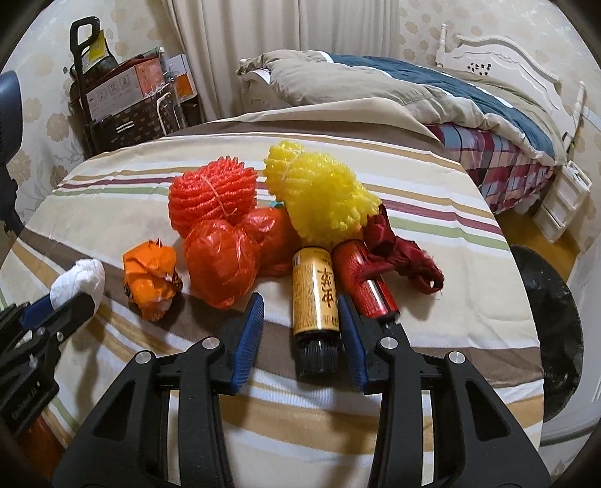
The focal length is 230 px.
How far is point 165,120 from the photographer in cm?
87.5

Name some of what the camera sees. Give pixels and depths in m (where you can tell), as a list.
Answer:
- red bottle (366, 277): 0.117 m
- orange net (212, 195)
- orange wrapper (150, 273): 0.106 m
- gold bottle (314, 289): 0.114 m
- yellow net (319, 195)
- black bin (544, 319)

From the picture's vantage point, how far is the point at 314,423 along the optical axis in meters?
0.09

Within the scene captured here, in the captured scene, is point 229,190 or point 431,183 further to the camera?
point 431,183

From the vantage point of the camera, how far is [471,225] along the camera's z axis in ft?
0.56

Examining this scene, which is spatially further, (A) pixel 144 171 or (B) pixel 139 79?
(B) pixel 139 79

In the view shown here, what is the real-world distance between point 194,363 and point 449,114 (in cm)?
54.9

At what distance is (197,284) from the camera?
4.42 inches

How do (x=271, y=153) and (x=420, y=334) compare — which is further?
(x=271, y=153)

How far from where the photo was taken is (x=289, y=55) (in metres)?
0.75

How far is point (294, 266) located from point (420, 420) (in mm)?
102

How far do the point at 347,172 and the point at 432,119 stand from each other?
397 mm

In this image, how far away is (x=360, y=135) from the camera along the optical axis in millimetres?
273

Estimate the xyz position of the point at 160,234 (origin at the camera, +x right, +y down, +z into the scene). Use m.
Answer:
(-0.121, -0.006, 0.173)

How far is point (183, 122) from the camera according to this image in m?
1.31

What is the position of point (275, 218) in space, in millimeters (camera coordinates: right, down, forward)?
(-15, -14, 135)

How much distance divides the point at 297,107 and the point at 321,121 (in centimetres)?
4.1

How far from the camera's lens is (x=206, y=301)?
0.381ft
